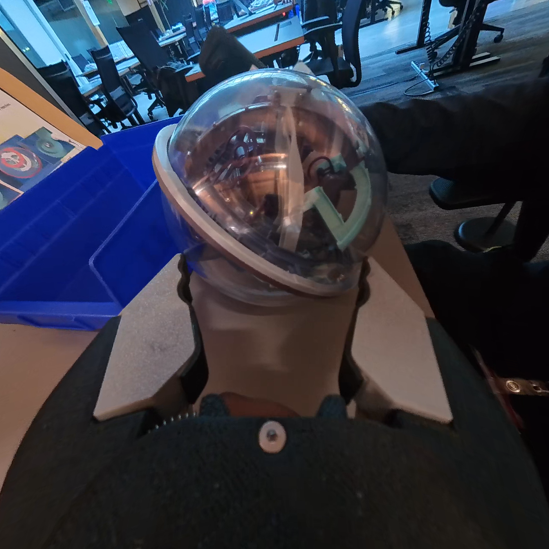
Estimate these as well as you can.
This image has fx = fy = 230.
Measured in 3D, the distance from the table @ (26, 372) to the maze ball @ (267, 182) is 12.6 inches.
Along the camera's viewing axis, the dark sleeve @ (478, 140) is 11.1 inches out.
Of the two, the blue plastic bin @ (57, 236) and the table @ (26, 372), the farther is the blue plastic bin.
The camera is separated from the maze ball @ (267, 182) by 4.4 inches.
